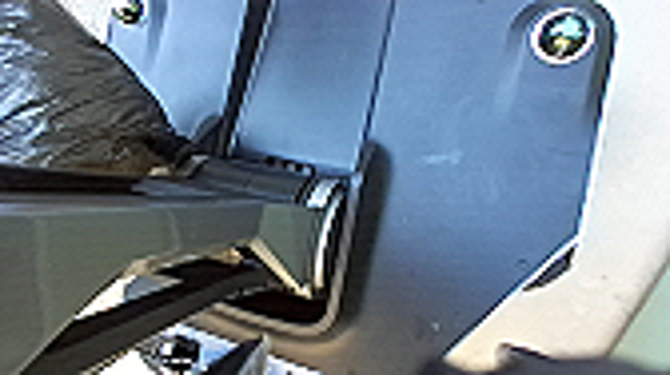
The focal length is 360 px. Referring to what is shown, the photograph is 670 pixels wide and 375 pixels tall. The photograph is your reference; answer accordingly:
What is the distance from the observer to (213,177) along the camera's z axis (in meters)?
0.374

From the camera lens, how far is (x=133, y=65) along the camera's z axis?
50.5 centimetres

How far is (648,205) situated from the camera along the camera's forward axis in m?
0.574

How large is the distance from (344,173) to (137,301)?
0.263 metres

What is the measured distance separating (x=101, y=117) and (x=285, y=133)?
20.8 cm

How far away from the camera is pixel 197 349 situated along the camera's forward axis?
18.70 inches

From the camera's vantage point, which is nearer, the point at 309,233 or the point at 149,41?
the point at 309,233

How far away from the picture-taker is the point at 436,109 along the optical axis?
0.390 m

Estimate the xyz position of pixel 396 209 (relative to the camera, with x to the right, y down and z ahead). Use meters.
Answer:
(0.069, 0.024, 0.393)

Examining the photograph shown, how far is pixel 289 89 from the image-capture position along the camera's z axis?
1.495 ft

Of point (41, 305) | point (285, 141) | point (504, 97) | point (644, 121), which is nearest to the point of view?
point (41, 305)

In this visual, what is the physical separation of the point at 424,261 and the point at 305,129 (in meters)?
0.210

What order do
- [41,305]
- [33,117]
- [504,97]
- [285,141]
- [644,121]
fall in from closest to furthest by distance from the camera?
[41,305]
[33,117]
[504,97]
[285,141]
[644,121]

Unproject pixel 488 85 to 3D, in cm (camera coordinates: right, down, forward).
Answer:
(16.2, -10.7, 37.6)

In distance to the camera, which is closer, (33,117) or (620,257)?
(33,117)

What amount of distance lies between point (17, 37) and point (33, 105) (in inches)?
1.94

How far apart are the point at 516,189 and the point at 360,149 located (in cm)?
16.8

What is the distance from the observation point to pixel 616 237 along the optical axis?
0.588 m

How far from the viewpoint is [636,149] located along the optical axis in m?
0.569

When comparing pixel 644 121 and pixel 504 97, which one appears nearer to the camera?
pixel 504 97

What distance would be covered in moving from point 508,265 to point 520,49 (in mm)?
221

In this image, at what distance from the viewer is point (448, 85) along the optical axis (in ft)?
1.271

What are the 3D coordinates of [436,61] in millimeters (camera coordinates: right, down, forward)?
(112, -137, 392)
